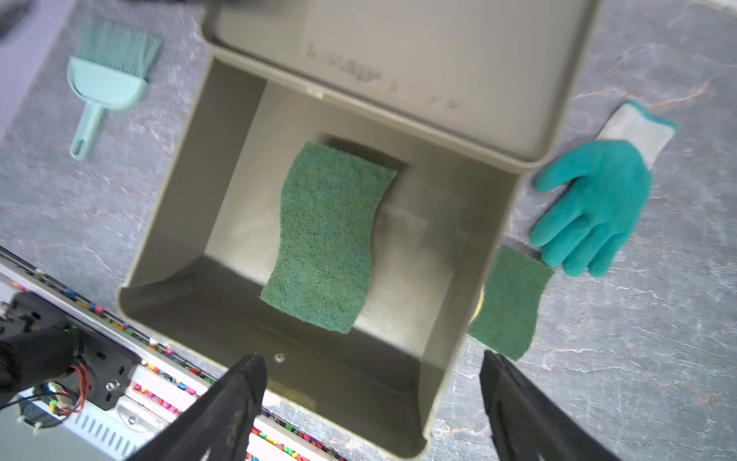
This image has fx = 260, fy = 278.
[request] fingertips to the sponge, full move in tool frame pls
[reply] Left 3.0 centimeters, up 0.1 centimeters and forward 9.1 centimeters.
[request] How long is a straight line from the fingertips to the teal glove?
[reply] About 34.6 centimeters.
